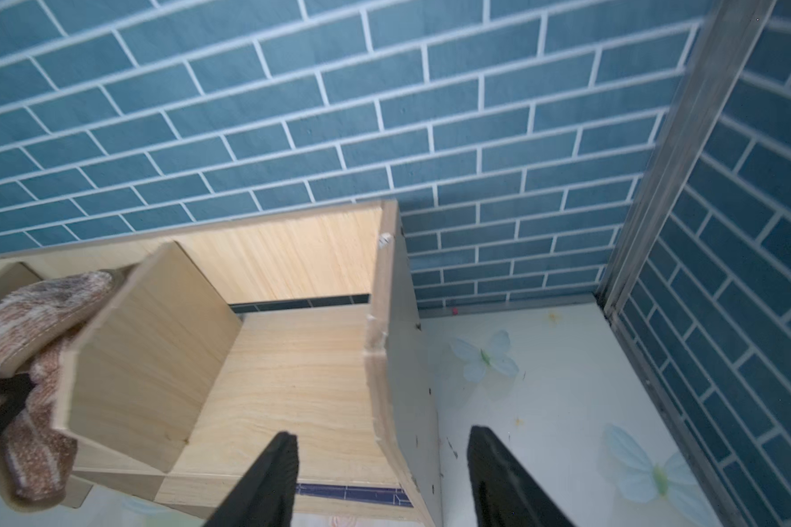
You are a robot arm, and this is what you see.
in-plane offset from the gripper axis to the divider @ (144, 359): 17.4 cm to the left and 6.9 cm down
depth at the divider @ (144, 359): 22.5 cm
